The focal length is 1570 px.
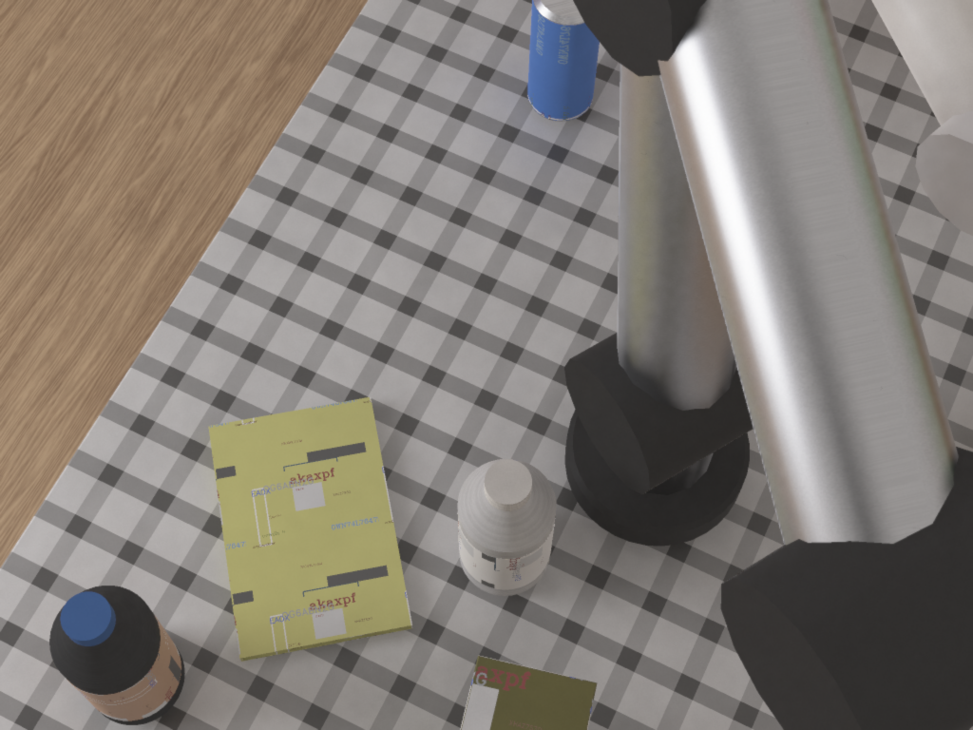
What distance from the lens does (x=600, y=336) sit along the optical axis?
118.0cm

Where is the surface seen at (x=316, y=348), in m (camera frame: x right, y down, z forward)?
(-0.127, -0.012, 1.175)

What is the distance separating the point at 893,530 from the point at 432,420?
58.9cm

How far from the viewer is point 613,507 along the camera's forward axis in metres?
1.086

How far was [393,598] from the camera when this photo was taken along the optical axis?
1.085 meters

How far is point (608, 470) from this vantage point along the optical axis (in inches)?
43.21

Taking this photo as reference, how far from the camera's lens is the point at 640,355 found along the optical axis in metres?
0.929

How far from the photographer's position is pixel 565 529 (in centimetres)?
111.6

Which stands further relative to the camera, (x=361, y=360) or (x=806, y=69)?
(x=361, y=360)

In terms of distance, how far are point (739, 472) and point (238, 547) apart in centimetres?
35.5

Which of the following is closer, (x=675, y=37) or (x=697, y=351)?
(x=675, y=37)

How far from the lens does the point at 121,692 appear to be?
0.976 meters

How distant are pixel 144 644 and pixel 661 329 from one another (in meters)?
0.372

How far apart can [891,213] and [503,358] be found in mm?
329

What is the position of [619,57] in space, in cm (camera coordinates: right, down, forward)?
(5.9, -13.7, 69.7)

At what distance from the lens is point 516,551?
1007 millimetres

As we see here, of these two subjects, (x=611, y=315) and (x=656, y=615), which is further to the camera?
(x=611, y=315)
